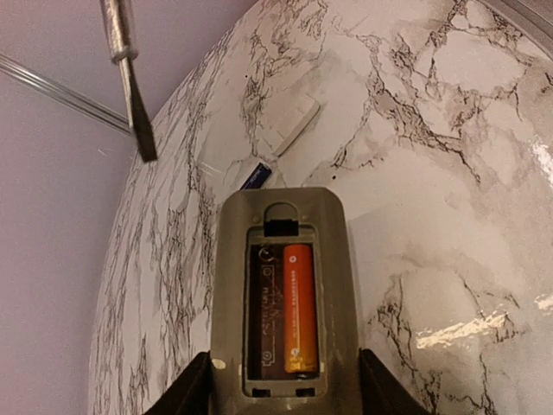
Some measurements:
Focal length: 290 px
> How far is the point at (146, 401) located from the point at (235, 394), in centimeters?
Somewhere around 23.6 cm.
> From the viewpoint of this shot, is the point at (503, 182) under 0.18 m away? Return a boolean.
True
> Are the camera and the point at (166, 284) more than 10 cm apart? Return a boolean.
True
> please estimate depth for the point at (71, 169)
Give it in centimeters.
Roughly 59.0 cm from the viewpoint.
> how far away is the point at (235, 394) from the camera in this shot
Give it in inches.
Somewhere near 2.9 in.
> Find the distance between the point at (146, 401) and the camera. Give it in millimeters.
Around 227 mm.
